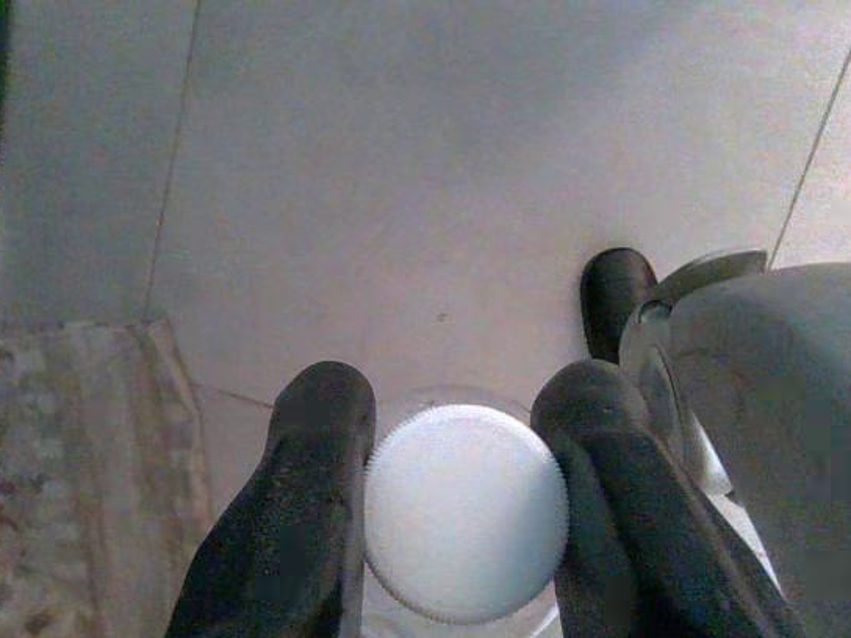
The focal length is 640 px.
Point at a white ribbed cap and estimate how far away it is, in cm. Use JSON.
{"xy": [460, 507], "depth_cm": 8.0}
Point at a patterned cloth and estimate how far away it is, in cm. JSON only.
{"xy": [63, 487], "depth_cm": 70.4}
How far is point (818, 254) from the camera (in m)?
0.567
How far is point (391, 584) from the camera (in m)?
0.080
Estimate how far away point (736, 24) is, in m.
0.542
